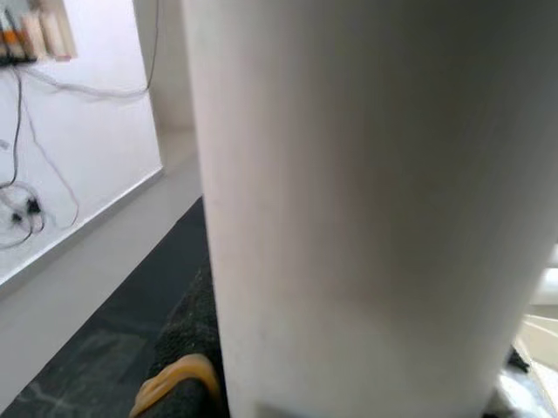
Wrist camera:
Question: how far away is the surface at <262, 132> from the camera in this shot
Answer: About 4.8 centimeters from the camera.

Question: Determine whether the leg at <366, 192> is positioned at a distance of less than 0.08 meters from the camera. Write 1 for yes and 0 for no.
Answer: 1

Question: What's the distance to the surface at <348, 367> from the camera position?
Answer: The surface at <348, 367> sits about 6.2 centimeters away.

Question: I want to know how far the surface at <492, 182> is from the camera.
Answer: About 4.4 centimeters from the camera.

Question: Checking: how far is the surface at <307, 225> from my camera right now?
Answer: Maybe 5.1 centimeters.

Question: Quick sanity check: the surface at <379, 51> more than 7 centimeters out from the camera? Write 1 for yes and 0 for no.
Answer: 0

